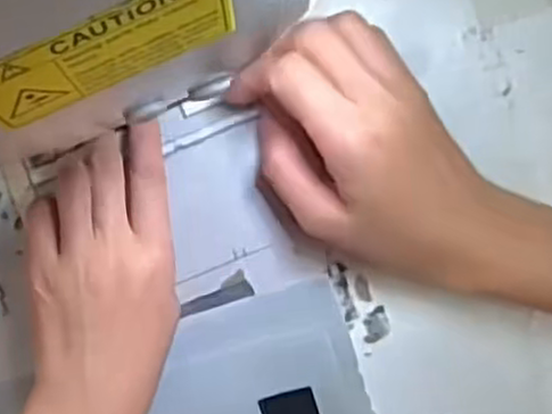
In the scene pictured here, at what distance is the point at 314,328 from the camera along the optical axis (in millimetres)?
374

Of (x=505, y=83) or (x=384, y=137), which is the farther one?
(x=505, y=83)

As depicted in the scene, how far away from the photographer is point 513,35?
0.389m

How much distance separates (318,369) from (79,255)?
12.3cm

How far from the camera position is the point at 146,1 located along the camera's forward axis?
6.70 inches

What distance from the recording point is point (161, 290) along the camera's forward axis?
33.5 centimetres

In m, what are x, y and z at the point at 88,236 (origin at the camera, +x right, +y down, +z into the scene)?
(-0.077, 0.012, 0.324)

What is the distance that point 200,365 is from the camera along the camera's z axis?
1.218 feet

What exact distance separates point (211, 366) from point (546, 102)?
18.6cm

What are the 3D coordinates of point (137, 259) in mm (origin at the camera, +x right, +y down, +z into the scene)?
(-57, 22, 328)

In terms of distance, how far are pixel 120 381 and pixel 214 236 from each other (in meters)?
0.087

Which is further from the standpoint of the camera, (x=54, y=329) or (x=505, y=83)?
(x=505, y=83)

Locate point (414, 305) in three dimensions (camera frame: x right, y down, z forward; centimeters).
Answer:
(6.0, 4.5, 38.1)

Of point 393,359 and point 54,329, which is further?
point 393,359

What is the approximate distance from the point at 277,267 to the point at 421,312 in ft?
0.220

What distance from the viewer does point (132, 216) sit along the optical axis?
34.2 centimetres

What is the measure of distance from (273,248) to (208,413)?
3.23 inches

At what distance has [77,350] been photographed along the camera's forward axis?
1.042 feet

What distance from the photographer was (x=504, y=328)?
1.258 ft

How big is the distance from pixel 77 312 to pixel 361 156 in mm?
127

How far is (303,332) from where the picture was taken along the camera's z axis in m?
0.373
